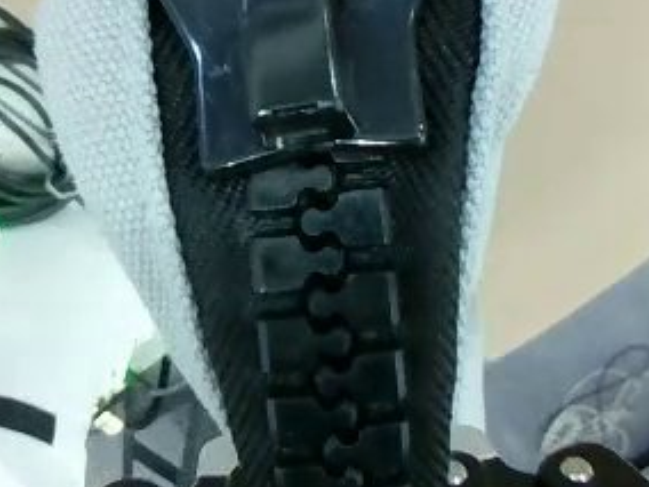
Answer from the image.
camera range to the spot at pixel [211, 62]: 7.4 cm
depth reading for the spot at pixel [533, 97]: 43.5 cm
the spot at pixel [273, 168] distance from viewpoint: 7.3 cm
